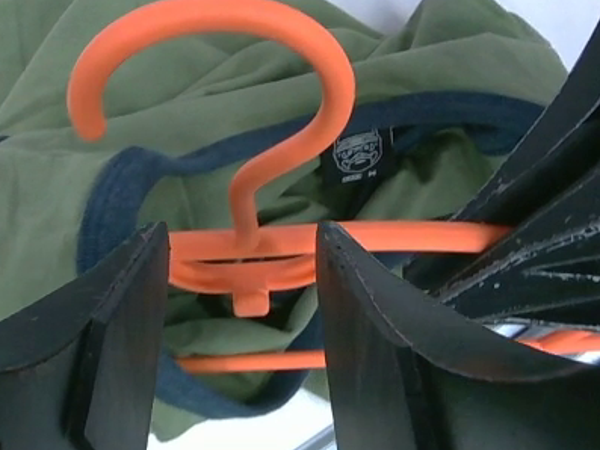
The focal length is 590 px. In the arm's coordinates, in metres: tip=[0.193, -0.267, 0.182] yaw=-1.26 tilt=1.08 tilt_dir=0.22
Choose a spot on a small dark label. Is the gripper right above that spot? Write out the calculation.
Small dark label: pixel (360, 157)
Where the gripper would land: (225, 244)
Gap right in the picture ≈ 0.079 m
Gap up in the picture ≈ 0.048 m
Picture right, in the arm's axes = (cos(yaw), sin(yaw)) = (cos(-1.26), sin(-1.26)) = (0.306, -0.952)
Picture up, in the arm's axes = (-sin(yaw), cos(yaw)) = (0.952, 0.306)
Move = gap right × picture right + gap up × picture up = 0.079 × (0.306, -0.952) + 0.048 × (0.952, 0.306) = (0.070, -0.061) m
Goal = tip + move = (0.193, -0.267) + (0.070, -0.061) = (0.263, -0.328) m
Length of the move = √(0.070² + (-0.061)²) = 0.093 m
Lined up (within 0.02 m)? 0.093 ≥ 0.02, so no
